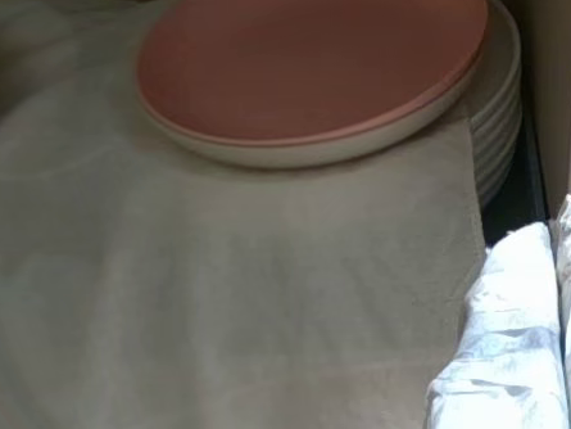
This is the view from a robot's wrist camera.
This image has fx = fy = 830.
Q1. Not the pixel distance, the real one: how far is point (402, 324) from point (263, 411)?
A1. about 0.086 meters

Q2. Not the pixel distance, the real one: how far is point (87, 19) from point (194, 195)?
A2. about 0.196 meters

Q3. Not the pixel distance, the real one: how far is point (168, 49) from point (448, 10)?
A3. about 0.154 meters

